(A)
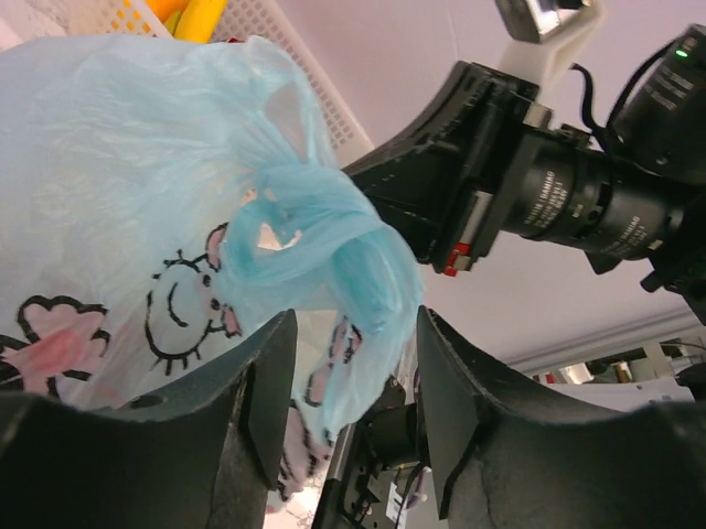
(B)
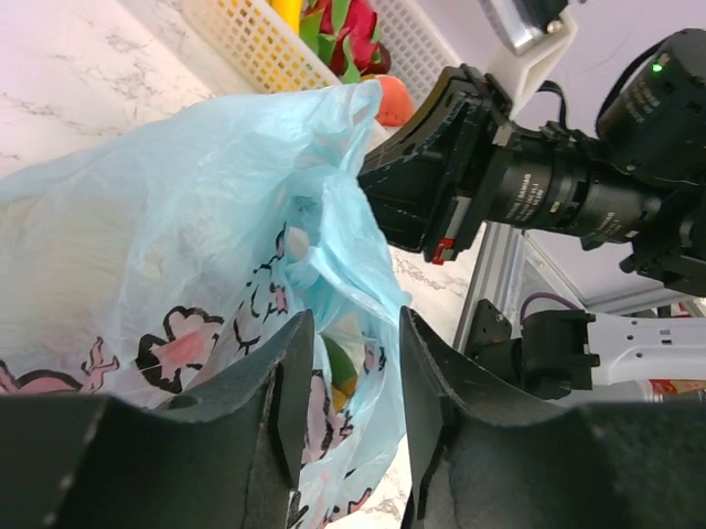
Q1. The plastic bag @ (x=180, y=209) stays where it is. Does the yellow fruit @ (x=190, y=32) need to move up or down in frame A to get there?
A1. down

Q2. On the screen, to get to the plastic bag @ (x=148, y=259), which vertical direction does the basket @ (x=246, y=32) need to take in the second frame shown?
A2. down

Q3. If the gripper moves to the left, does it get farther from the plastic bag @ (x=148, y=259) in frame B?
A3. No

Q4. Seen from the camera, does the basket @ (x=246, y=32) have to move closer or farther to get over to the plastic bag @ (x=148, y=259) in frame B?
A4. closer

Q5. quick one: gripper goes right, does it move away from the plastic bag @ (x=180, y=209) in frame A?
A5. Yes

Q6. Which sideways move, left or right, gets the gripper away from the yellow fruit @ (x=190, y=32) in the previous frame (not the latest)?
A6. right

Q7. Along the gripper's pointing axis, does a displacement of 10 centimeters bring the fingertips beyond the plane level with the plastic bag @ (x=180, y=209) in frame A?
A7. Yes

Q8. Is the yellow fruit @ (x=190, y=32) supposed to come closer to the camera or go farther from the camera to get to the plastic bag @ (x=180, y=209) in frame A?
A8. closer

